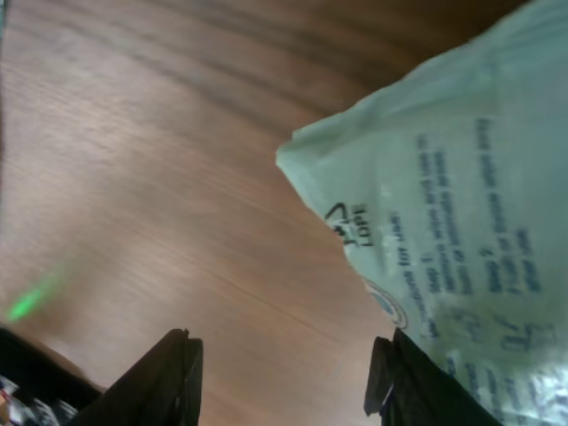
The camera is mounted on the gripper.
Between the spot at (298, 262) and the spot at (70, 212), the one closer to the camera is the spot at (298, 262).
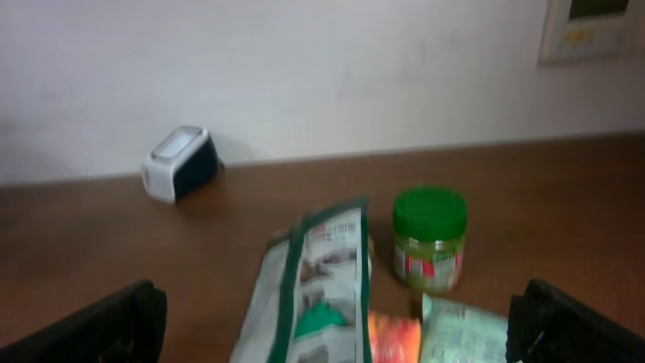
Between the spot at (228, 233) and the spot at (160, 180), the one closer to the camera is the spot at (228, 233).
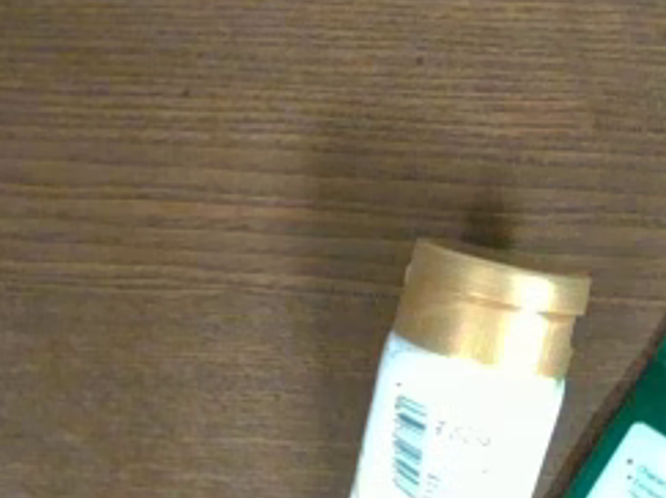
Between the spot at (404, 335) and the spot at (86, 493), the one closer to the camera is the spot at (404, 335).
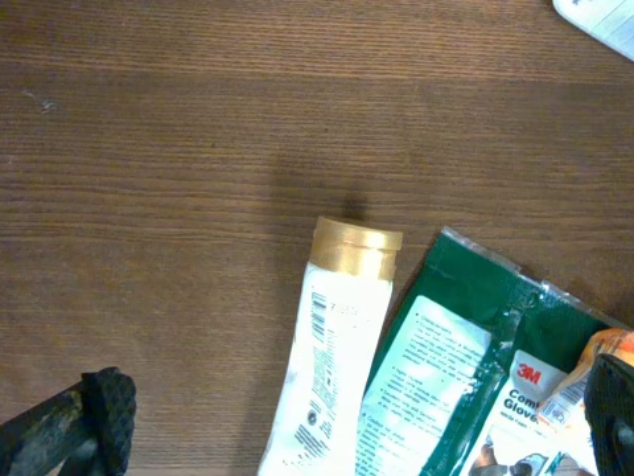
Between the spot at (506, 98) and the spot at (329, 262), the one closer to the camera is the spot at (329, 262).
